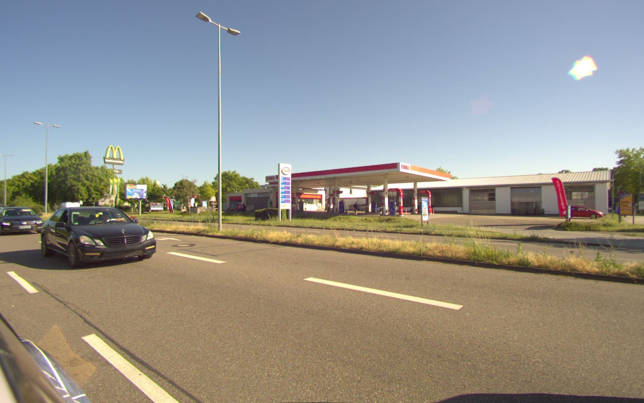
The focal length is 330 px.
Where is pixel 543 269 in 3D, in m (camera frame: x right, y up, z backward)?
(4.83, -1.43, -7.15)

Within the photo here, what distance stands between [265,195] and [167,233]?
45136mm

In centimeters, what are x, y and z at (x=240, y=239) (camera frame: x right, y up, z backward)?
(-320, -159, -1409)

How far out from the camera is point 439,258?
856 centimetres

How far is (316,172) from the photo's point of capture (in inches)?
1788

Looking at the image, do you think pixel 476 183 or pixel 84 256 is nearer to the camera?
pixel 84 256

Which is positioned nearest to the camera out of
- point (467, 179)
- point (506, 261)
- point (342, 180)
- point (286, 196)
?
point (506, 261)

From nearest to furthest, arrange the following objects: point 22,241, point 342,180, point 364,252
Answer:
1. point 364,252
2. point 22,241
3. point 342,180

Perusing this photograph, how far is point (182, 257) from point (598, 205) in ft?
176

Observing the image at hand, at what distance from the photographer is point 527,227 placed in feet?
86.0

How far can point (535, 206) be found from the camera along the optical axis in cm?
4938

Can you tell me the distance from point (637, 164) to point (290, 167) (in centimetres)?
7785

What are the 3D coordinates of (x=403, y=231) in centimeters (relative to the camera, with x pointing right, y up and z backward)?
(600, -208, -2335)

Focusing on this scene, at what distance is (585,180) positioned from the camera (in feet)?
148

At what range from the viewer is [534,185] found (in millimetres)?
48556

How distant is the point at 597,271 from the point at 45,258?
45.9ft

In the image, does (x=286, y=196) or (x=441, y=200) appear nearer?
(x=286, y=196)

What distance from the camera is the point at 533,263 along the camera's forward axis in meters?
7.49

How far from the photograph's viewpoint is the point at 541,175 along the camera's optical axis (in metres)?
55.1

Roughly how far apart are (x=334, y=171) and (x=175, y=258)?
34.8m

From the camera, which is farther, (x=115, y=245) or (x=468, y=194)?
(x=468, y=194)

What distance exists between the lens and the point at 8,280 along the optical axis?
22.4ft

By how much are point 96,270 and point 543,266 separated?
10056mm
